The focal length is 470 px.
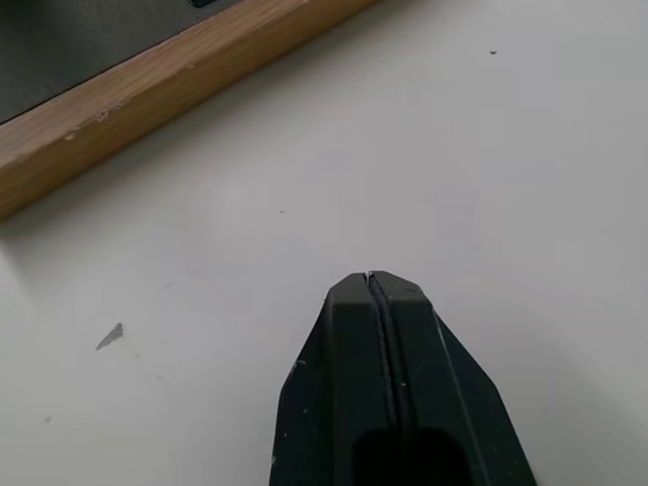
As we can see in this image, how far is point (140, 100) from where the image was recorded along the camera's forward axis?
11.0cm

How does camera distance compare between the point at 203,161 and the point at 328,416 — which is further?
the point at 203,161

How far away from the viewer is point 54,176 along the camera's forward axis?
0.356ft

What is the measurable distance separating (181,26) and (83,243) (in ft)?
0.196

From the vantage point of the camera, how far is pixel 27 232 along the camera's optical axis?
0.109m

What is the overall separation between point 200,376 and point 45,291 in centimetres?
4.1

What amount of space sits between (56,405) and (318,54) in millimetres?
114

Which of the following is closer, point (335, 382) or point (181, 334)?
point (335, 382)

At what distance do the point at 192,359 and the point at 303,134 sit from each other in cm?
6.5

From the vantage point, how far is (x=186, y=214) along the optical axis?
0.114 metres

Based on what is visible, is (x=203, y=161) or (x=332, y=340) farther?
(x=203, y=161)

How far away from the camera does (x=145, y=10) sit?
0.391 ft

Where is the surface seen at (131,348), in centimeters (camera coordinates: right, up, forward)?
(-4.0, -2.2, 9.8)

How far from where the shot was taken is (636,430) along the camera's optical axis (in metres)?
0.092

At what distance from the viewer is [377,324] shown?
0.240 feet

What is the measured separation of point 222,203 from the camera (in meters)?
0.116

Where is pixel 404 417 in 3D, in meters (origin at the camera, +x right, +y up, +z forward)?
(0.011, -0.023, 0.061)

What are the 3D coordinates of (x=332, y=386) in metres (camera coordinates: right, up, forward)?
(0.001, -0.019, 0.063)

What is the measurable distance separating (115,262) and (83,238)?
0.011 m

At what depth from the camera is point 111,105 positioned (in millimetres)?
106
